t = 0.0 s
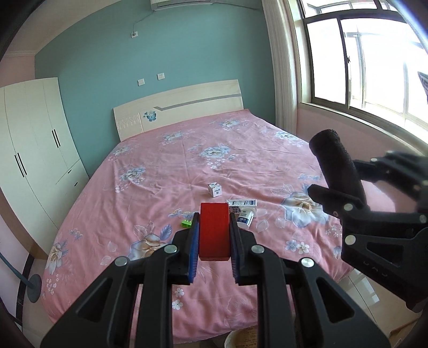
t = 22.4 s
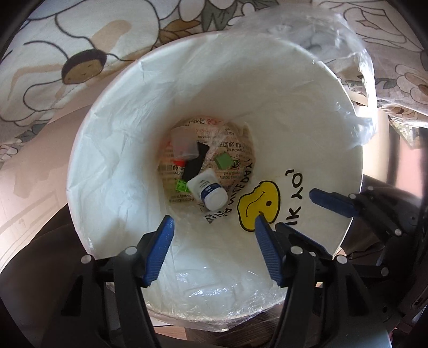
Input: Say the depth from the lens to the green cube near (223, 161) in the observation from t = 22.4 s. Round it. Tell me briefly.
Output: 0.36m.
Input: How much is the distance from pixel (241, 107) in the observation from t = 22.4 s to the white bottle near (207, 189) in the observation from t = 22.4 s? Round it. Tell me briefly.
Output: My estimate is 0.16m.
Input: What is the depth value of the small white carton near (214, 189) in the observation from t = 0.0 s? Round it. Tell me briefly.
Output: 0.71m or so.
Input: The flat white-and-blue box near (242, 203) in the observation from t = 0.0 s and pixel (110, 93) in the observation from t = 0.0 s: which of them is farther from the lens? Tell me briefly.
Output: Pixel (110, 93) in the observation from t = 0.0 s is deeper.
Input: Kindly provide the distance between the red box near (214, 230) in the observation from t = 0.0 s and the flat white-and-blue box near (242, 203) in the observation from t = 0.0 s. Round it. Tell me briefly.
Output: Roughly 0.51m in a straight line.
